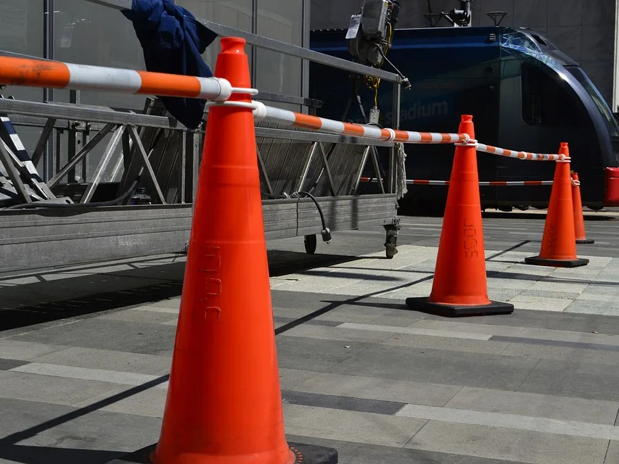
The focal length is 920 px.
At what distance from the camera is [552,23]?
3873 centimetres

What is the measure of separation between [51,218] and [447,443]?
3188 millimetres

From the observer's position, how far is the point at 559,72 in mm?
19177

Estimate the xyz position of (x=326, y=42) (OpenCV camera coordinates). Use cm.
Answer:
(39, -445, 2158)

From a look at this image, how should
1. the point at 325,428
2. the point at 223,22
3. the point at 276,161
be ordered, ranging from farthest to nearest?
the point at 223,22 > the point at 276,161 > the point at 325,428

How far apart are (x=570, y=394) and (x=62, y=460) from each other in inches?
96.7

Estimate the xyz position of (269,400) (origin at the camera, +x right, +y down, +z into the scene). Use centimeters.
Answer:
(-13, 57, 309)

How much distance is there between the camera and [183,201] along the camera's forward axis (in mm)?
7354

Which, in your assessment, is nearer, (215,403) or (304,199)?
(215,403)

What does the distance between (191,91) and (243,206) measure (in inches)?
16.8

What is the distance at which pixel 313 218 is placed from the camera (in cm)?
914

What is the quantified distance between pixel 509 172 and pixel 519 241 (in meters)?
5.73

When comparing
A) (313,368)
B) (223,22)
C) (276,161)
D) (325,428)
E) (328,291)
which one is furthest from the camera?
(223,22)

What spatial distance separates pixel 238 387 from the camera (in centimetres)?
303

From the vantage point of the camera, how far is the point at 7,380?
4571mm

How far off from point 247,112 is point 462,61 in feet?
56.8

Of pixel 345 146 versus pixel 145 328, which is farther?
pixel 345 146

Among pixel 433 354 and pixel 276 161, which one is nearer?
pixel 433 354

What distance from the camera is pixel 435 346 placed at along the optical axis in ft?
18.4

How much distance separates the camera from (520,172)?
768 inches

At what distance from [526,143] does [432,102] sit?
226cm

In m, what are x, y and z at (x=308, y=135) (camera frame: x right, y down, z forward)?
(-0.01, -0.96, 9.17)

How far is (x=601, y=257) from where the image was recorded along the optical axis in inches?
459
